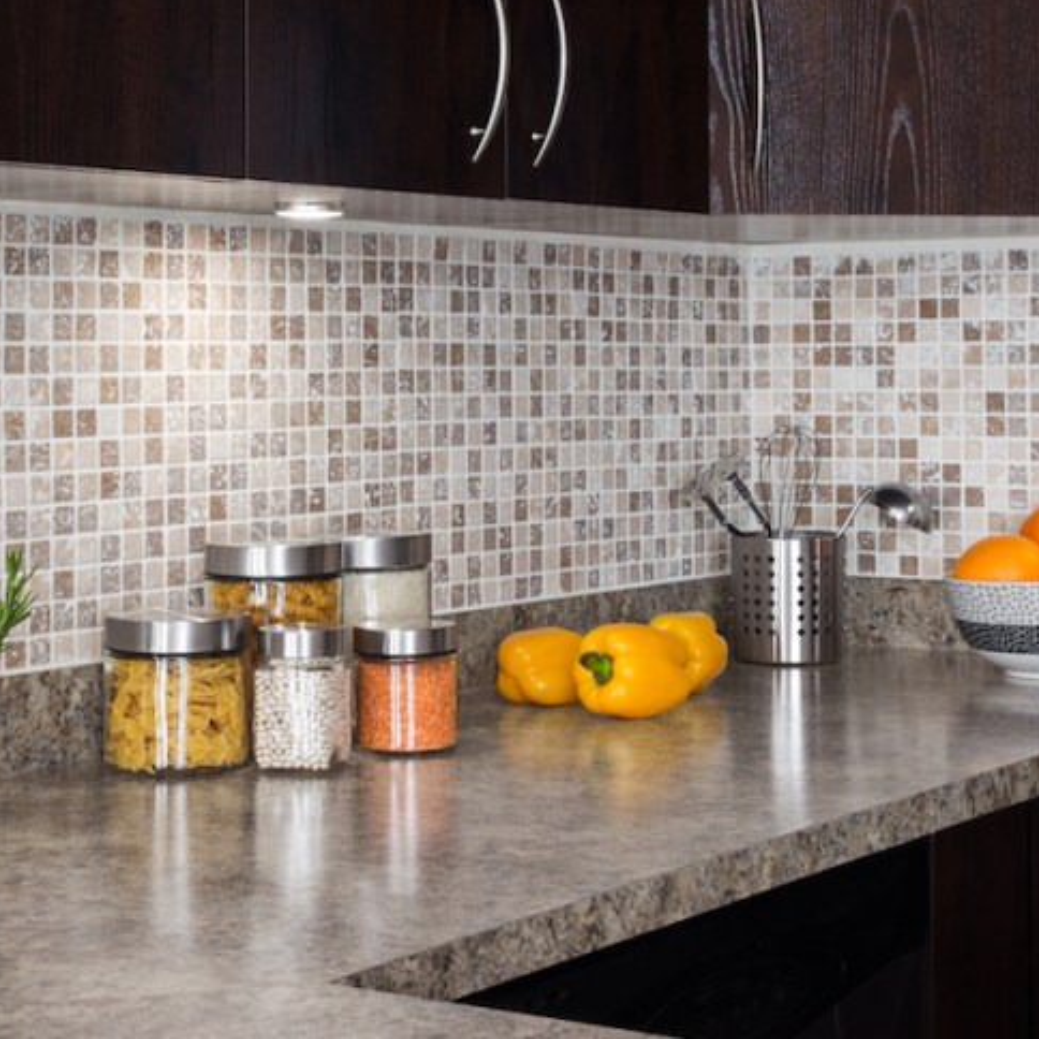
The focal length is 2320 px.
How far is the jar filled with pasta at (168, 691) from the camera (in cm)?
222.3
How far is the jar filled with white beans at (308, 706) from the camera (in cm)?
223.8
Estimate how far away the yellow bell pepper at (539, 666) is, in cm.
271.1
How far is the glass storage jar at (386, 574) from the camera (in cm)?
252.5
